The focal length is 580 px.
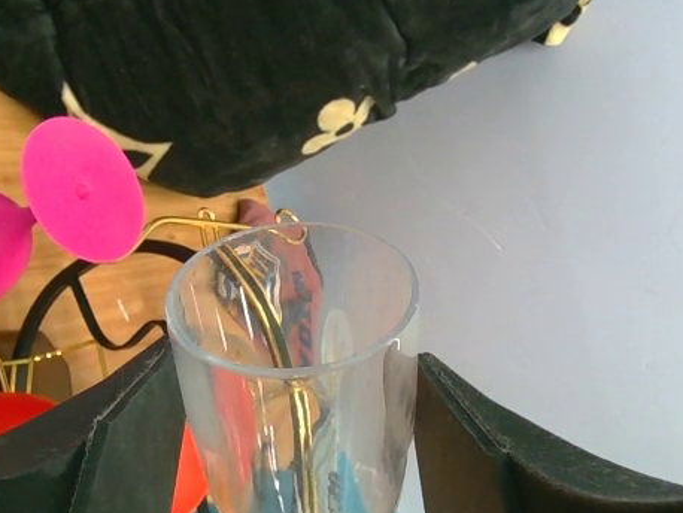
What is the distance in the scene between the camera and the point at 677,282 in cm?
82.1

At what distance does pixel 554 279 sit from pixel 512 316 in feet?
0.27

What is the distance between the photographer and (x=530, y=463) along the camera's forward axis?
0.07m

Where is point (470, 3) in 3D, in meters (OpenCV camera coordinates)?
(0.117, -0.232, 0.547)

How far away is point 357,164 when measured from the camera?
3.138 ft

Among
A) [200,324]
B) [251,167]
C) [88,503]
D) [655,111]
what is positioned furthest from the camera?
[655,111]

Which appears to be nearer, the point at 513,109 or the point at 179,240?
the point at 179,240

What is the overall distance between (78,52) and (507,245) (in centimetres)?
63.9

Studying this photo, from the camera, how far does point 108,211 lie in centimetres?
29.3

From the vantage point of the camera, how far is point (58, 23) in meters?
0.52

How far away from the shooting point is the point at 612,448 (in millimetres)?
883

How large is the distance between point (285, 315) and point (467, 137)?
78.1cm

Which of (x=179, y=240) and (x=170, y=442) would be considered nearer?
(x=170, y=442)

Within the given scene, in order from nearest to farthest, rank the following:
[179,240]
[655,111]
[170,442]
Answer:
[170,442]
[179,240]
[655,111]

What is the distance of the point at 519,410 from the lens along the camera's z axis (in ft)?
3.03

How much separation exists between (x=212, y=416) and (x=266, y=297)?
0.153 ft

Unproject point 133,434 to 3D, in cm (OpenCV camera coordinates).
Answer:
(-3.0, 2.5, 8.0)

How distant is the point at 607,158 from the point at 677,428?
1.300 feet

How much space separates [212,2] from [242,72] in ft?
0.21

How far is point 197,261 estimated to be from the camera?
0.447 ft

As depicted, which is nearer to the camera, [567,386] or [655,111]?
[655,111]

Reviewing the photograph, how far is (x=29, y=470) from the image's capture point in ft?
0.19

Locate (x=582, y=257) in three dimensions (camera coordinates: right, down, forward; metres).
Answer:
(0.345, 0.002, 0.860)
